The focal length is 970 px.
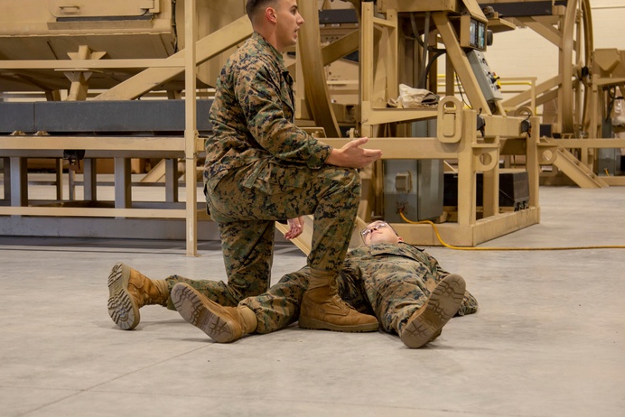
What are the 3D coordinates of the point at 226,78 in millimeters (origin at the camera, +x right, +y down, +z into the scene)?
(-301, -456, 3417)

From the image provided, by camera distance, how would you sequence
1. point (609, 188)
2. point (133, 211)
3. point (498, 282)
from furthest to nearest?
1. point (609, 188)
2. point (133, 211)
3. point (498, 282)

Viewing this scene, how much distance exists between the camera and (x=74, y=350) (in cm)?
302

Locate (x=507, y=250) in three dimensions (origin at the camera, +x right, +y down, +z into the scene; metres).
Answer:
(1.21, 0.26, 6.02)

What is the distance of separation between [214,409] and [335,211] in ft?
3.67

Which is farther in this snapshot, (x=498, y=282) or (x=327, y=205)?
(x=498, y=282)

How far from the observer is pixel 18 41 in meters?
6.67

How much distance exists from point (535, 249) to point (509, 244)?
17.1 inches

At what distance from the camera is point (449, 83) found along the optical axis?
7851mm

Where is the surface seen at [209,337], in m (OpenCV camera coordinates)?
(-0.34, 0.43, 3.25)

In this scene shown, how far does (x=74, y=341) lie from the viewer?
3.16 meters

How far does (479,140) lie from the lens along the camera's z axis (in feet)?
22.6

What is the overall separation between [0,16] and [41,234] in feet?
4.99

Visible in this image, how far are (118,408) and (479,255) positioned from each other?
3702 millimetres

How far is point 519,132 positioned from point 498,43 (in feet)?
43.0

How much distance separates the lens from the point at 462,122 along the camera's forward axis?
19.8ft

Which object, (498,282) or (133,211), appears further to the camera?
(133,211)

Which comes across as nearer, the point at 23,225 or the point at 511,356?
the point at 511,356

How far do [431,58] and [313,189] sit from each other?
15.0 ft

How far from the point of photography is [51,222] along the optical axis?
6.44 m

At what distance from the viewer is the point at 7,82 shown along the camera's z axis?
7.87 metres

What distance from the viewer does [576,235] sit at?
702 centimetres

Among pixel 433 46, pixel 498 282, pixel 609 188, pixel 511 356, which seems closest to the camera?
pixel 511 356
